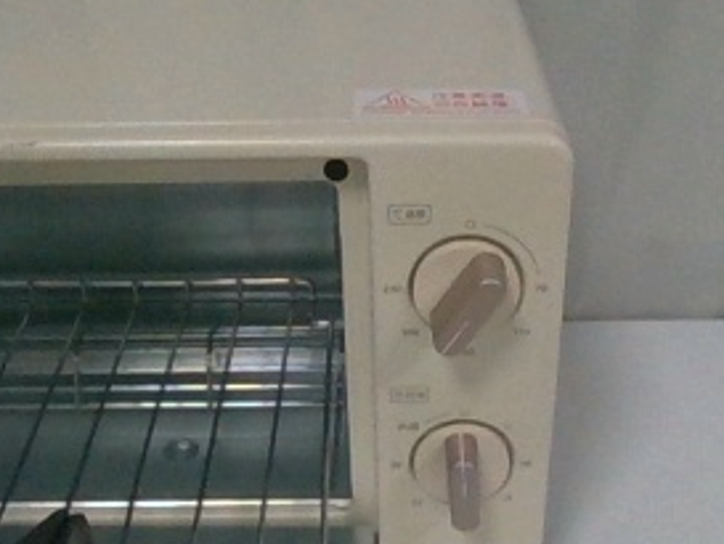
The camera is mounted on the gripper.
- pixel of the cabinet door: cabinet door not found
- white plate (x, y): not visible
